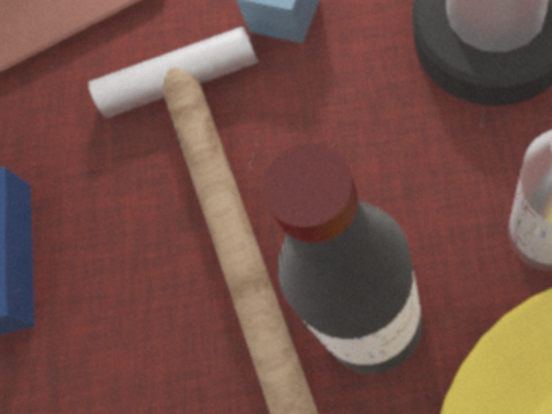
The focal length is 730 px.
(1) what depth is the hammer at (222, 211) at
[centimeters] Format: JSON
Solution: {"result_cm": 47.9}
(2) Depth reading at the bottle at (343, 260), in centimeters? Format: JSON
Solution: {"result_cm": 27.9}
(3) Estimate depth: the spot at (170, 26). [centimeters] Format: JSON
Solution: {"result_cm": 57.1}
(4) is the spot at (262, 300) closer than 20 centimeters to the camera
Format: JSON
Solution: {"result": false}
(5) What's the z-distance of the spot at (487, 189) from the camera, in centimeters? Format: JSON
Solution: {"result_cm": 47.1}
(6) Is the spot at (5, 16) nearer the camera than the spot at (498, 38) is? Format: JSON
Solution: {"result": false}
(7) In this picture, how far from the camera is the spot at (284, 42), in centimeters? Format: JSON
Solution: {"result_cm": 54.6}
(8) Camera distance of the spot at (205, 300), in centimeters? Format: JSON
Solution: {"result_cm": 48.7}
